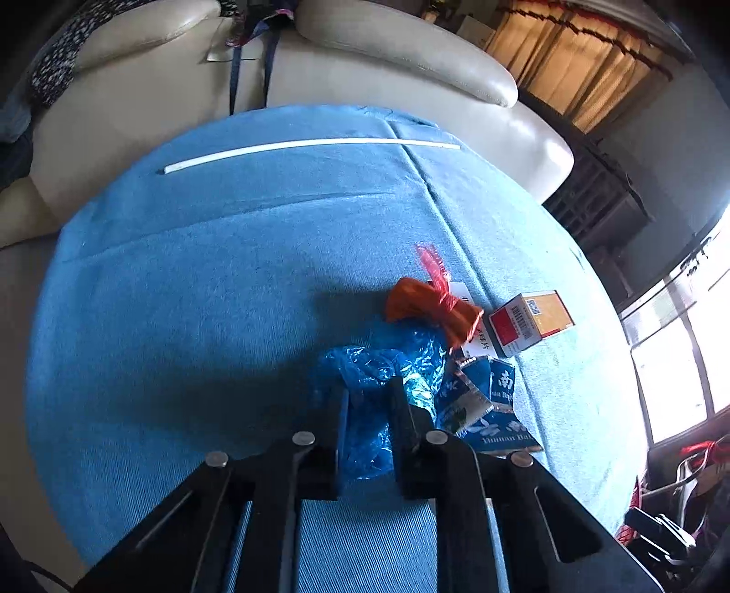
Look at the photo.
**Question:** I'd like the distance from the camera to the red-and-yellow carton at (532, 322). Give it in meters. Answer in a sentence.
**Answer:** Its depth is about 0.214 meters.

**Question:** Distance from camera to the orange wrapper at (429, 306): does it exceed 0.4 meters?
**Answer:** no

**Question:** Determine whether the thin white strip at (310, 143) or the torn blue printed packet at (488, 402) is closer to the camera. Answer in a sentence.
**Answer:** The torn blue printed packet is closer.

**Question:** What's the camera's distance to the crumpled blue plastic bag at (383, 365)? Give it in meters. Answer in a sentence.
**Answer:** The camera is 0.135 meters from the crumpled blue plastic bag at (383, 365).

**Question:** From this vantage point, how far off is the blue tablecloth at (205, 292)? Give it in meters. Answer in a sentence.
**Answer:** It's 0.185 meters away.

